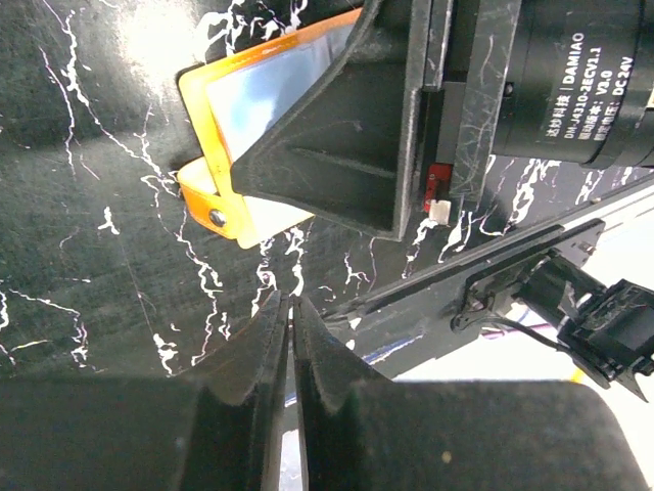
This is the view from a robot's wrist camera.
[request] How far does the point at [526, 341] lie from the point of view of this shot?
[reply] roughly 61.8 centimetres
[request] The point at [343, 186] is how far from the camera?
[reply] roughly 17.6 centimetres
[request] Depth of the point at [300, 115] from the viewer?
[reply] roughly 16.9 centimetres
[request] Compare the depth of the point at [275, 169] and the point at [447, 78]. Which is farther?
[reply] the point at [275, 169]
